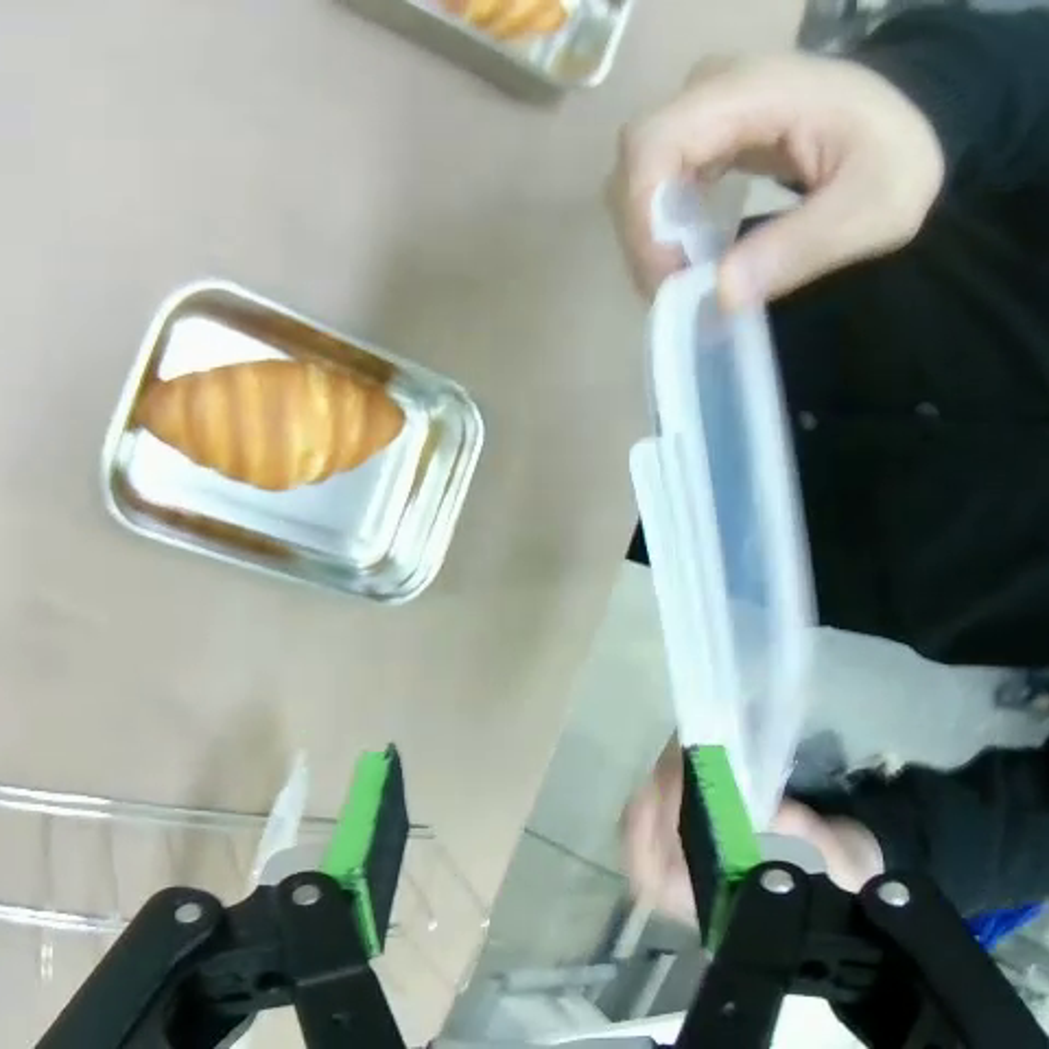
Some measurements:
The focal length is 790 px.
Would the robot find the croissant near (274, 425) too wide for its fingers, which open to 0.05 m? yes
Relative to the container near (366, 534), how far left/right, up/down and forward/back is the croissant near (274, 425), using the camera's directions? I need it in meters. left by 0.035, up by 0.054, back by 0.080
